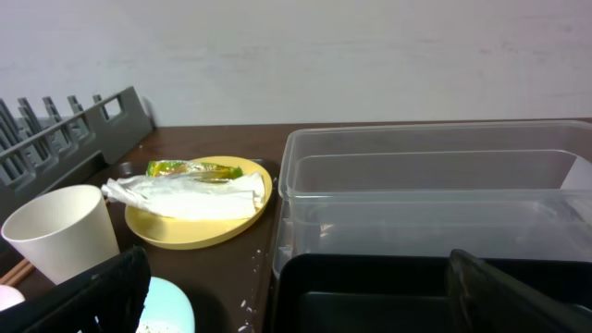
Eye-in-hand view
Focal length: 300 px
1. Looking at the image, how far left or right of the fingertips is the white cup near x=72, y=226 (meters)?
Left 0.186 m.
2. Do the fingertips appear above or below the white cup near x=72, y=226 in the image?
Below.
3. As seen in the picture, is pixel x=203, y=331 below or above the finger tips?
Below.
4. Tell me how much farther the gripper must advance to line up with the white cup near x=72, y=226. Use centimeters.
About 13.3 cm.
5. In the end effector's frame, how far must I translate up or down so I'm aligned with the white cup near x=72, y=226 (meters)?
Down 0.079 m.
